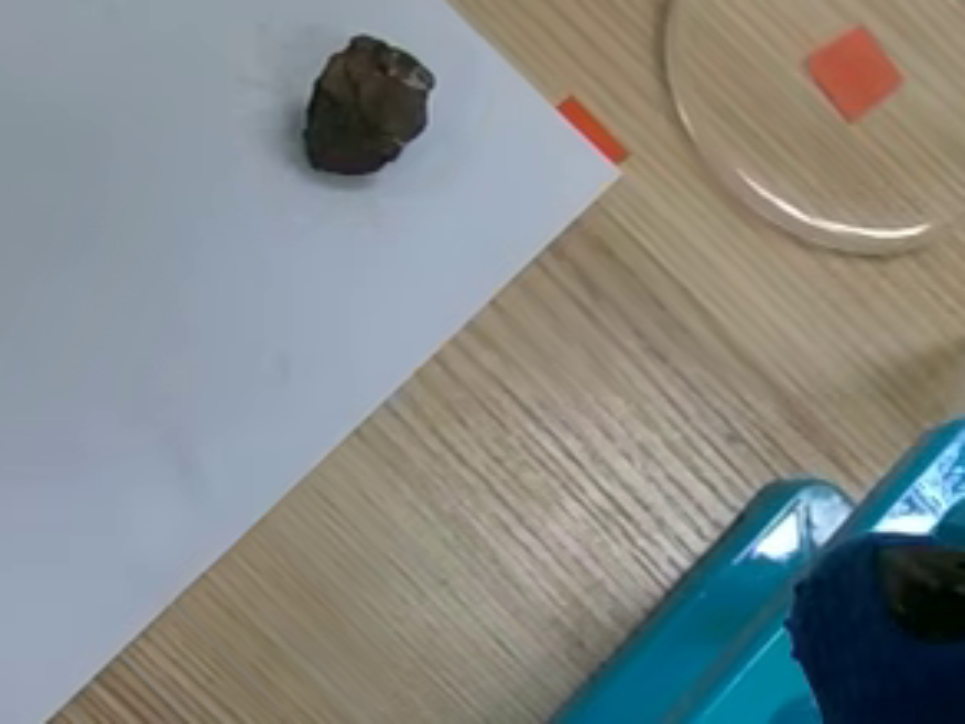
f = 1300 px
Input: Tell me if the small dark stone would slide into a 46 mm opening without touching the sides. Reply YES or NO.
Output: YES
